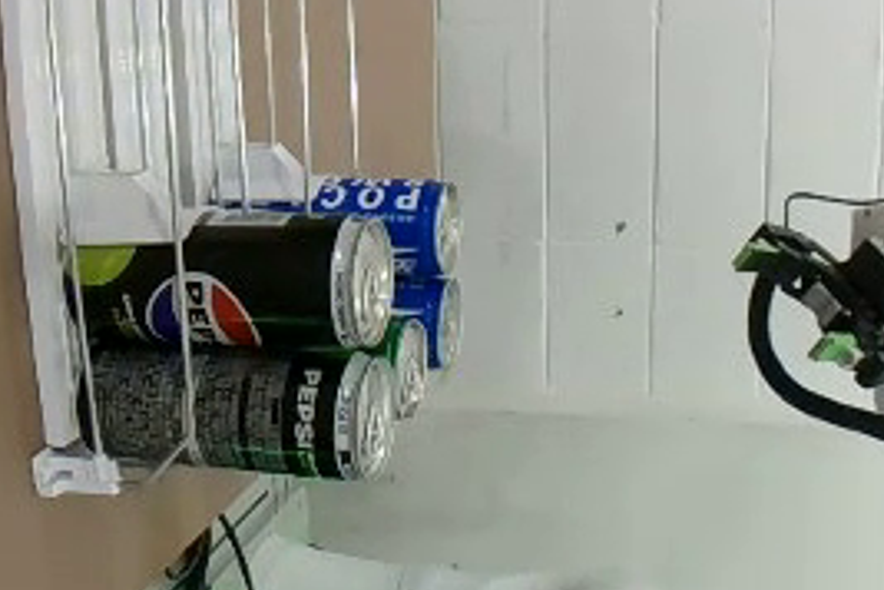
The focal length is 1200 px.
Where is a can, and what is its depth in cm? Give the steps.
Position in the image: (269, 276)
Edge pixels: (81, 282), (392, 278)
Size in pixels = √((392 - 81)² + (282 - 278)²) = 311 px
Physical size ≈ 13.3 cm
Depth = focal length × physical size / size in pixels = 1200 × 13.3 / 311 = 51.3 cm
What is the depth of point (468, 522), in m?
2.115
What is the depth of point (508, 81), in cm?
191.6
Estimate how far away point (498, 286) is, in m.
2.037
